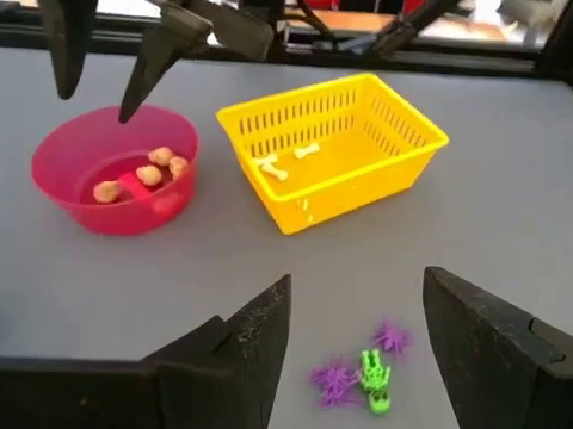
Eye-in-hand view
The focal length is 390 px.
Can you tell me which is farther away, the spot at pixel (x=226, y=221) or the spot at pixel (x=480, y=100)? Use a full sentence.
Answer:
Between the spot at pixel (x=226, y=221) and the spot at pixel (x=480, y=100), the more distant from the lens is the spot at pixel (x=480, y=100).
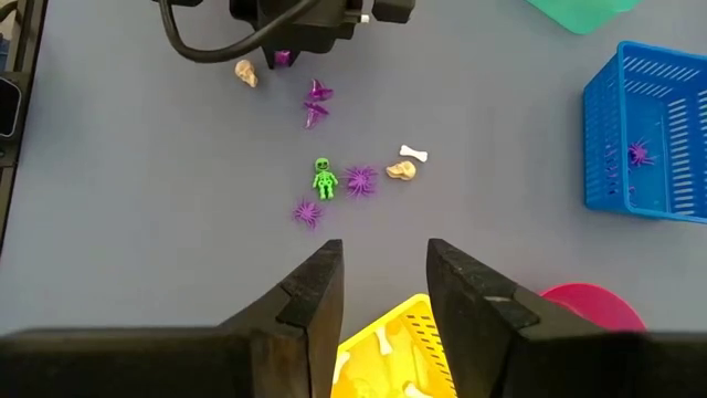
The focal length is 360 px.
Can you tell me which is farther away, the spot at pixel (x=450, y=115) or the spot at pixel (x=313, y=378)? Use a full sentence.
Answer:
Between the spot at pixel (x=450, y=115) and the spot at pixel (x=313, y=378), the more distant from the lens is the spot at pixel (x=450, y=115).
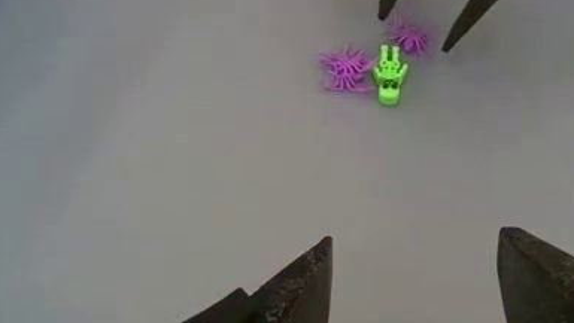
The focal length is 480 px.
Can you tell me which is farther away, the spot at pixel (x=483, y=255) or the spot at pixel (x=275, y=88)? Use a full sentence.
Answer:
Between the spot at pixel (x=483, y=255) and the spot at pixel (x=275, y=88), the more distant from the lens is the spot at pixel (x=275, y=88).
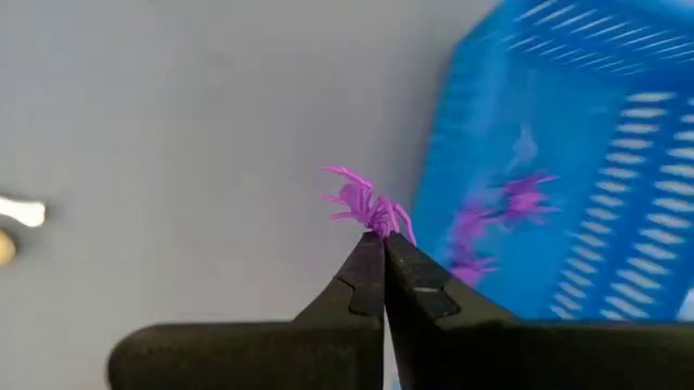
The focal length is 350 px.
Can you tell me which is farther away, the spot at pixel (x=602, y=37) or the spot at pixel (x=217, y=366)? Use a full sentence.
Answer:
Between the spot at pixel (x=602, y=37) and the spot at pixel (x=217, y=366), the more distant from the lens is the spot at pixel (x=602, y=37).
